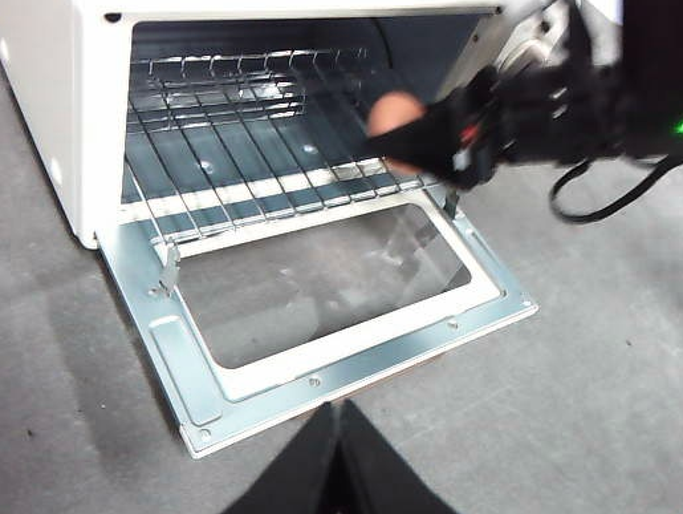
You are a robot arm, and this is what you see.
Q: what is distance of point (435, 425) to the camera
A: Point (435, 425) is at a depth of 43.1 cm.
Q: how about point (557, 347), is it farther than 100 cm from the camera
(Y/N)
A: N
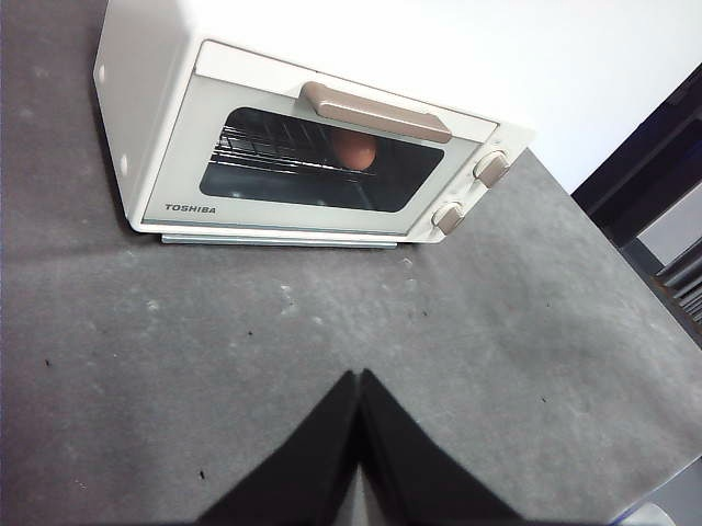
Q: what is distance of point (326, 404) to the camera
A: Point (326, 404) is at a depth of 10.2 cm.
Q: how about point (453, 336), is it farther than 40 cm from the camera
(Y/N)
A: Y
